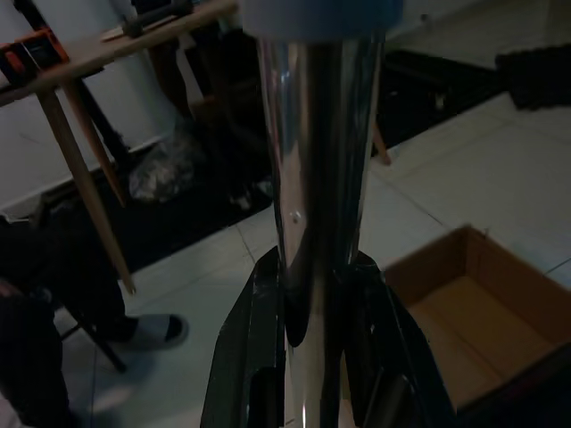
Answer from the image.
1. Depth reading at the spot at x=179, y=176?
That's 150.8 centimetres.
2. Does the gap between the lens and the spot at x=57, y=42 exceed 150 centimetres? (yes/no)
No.
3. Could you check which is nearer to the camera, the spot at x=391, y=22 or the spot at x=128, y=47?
The nearer one is the spot at x=391, y=22.
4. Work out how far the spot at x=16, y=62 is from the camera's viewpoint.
It's roughly 81.7 centimetres from the lens.
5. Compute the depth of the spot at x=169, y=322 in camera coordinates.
97.0 centimetres, roughly.
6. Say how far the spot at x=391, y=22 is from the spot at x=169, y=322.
About 102.3 centimetres.
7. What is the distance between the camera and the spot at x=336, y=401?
It's about 10.3 centimetres away.
